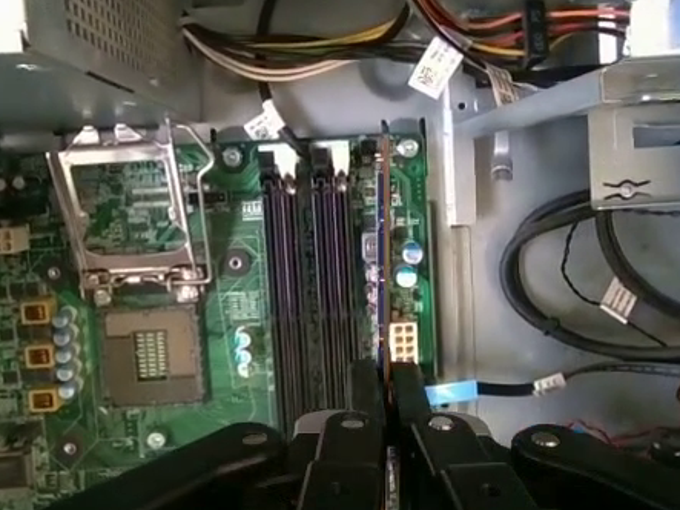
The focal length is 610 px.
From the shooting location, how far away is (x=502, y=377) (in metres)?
0.28

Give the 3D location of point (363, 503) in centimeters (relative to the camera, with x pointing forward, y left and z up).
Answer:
(9.0, -0.3, -3.6)

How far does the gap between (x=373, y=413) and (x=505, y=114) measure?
0.09 metres

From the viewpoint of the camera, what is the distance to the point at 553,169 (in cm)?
26.2

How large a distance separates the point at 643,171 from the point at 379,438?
0.484 ft

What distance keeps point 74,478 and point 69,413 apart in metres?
0.03

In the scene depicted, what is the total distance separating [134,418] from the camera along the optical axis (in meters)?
0.26

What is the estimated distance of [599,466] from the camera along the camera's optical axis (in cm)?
10.2

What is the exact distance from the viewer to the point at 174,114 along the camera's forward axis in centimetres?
21.3

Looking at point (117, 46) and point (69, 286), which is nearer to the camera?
point (117, 46)

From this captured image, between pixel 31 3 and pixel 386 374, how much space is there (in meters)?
0.12

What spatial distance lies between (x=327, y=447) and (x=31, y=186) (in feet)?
0.63

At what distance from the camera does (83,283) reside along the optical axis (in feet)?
0.81

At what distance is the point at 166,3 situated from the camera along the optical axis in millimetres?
202

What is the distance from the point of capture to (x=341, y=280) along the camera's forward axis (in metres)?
0.25

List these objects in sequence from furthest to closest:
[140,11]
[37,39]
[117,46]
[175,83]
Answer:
[175,83] > [140,11] > [117,46] > [37,39]

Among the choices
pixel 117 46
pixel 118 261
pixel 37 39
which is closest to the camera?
pixel 37 39

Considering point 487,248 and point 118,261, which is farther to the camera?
point 487,248

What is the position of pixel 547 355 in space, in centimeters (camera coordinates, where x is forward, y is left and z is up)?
(27.4, -9.3, -4.5)

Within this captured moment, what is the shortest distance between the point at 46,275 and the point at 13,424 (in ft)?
0.21

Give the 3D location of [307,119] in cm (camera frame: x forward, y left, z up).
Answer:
(25.2, 1.4, 5.7)

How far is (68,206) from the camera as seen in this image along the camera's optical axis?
228 millimetres

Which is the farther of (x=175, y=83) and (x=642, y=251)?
(x=642, y=251)
